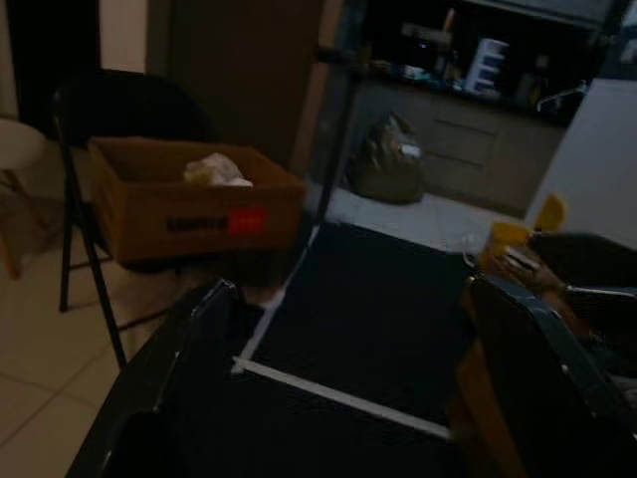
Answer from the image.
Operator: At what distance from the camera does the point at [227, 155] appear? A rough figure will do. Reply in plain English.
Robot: Approximately 116 centimeters.
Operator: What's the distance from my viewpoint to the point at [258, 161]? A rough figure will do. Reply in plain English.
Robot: Around 119 centimeters.
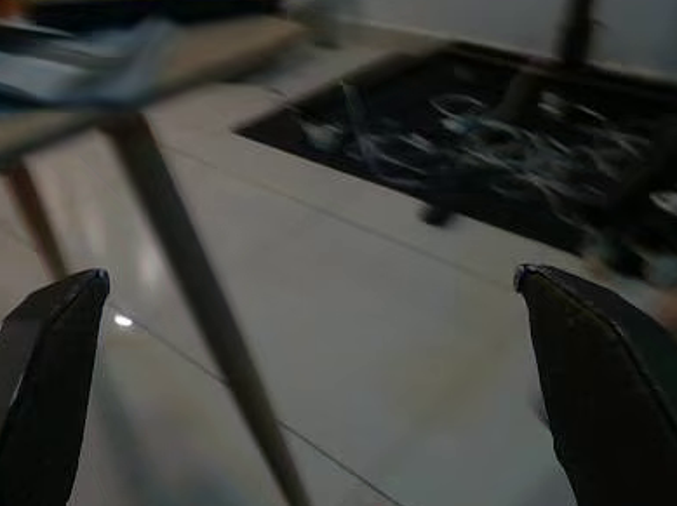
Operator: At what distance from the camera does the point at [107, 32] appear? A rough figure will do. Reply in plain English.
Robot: Approximately 62 centimeters.
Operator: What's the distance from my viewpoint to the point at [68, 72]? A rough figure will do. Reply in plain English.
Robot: Around 51 centimeters.
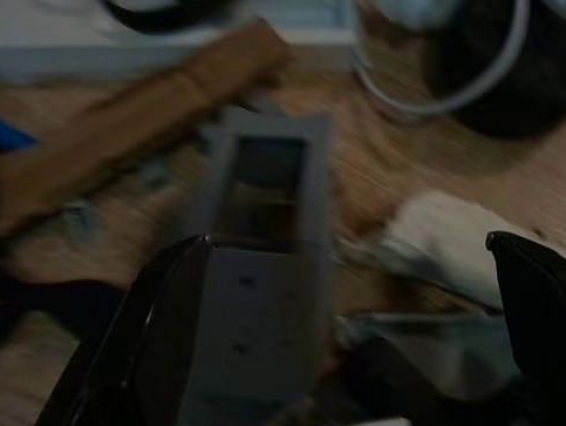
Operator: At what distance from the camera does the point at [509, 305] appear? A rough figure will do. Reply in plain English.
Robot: Approximately 9 centimeters.
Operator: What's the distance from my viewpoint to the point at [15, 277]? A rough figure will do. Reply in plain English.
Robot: Around 18 centimeters.
